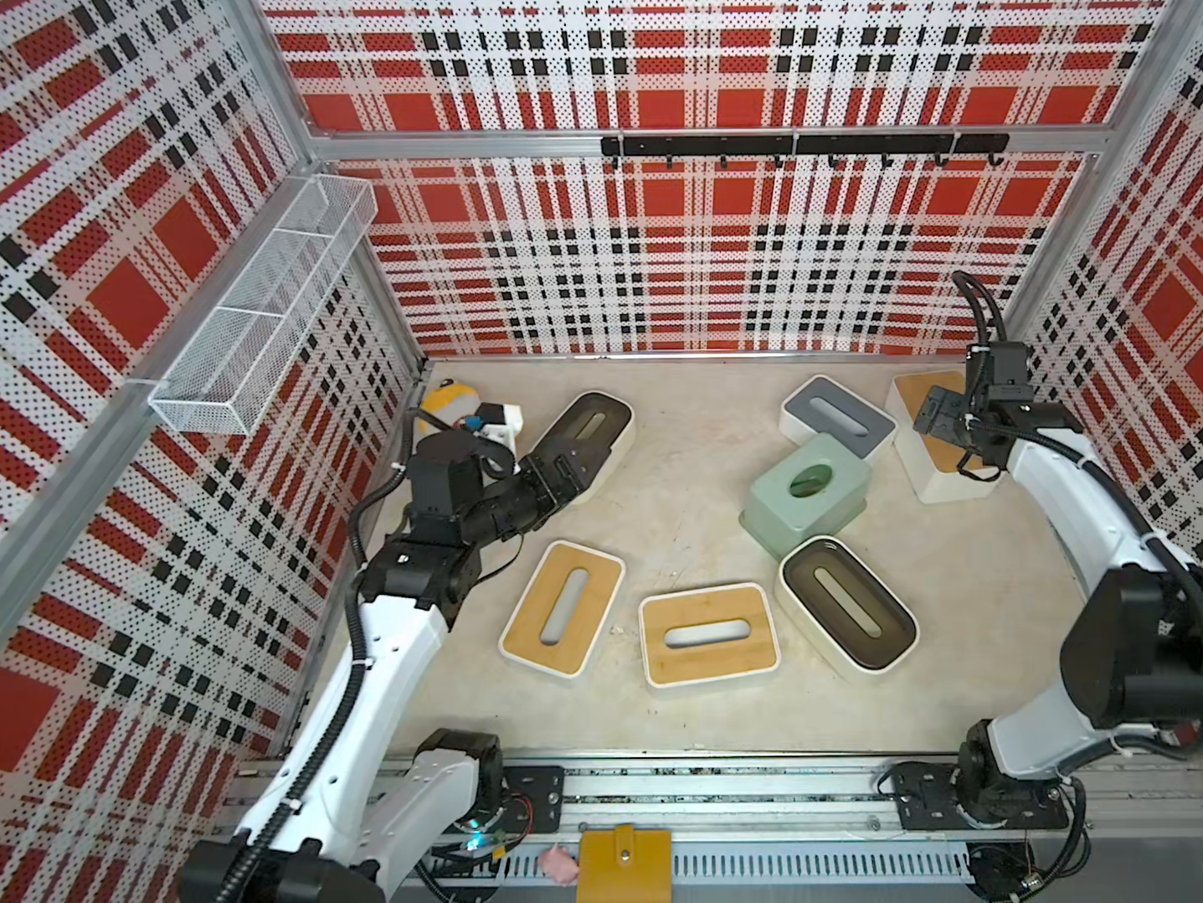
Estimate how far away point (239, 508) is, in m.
0.786
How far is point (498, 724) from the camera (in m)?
0.809
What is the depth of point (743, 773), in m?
0.779
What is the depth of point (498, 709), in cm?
82.5
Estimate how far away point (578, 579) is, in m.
0.923
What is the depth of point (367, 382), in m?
1.114
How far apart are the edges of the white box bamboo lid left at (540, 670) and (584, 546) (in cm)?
17.6
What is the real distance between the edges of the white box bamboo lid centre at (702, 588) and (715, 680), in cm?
12.1
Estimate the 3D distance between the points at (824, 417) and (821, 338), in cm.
24.6
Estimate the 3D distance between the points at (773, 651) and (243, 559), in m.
0.698
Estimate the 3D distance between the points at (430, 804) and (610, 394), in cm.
66.8
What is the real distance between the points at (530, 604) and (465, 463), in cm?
36.5
